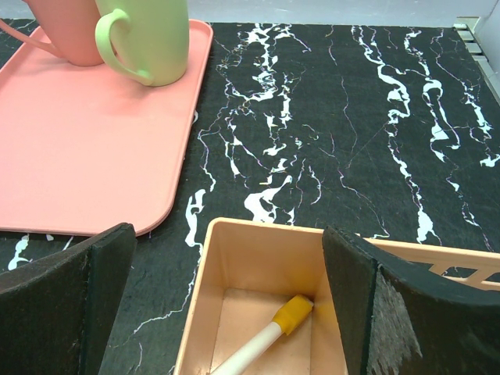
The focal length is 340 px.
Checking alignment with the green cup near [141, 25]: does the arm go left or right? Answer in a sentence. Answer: To reach the green cup near [141, 25], the hand has to go left.
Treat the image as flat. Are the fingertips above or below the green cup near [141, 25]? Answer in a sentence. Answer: In the image, the fingertips are below the green cup near [141, 25].
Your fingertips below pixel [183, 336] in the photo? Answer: No.
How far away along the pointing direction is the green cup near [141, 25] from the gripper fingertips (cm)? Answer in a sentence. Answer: Moving straight along its axis, the tool tip reaches the level of the green cup near [141, 25] after 21.8 cm.
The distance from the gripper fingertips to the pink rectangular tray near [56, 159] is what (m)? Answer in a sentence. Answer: Measured at the fingertips, my distance to the pink rectangular tray near [56, 159] is 0.224 m.
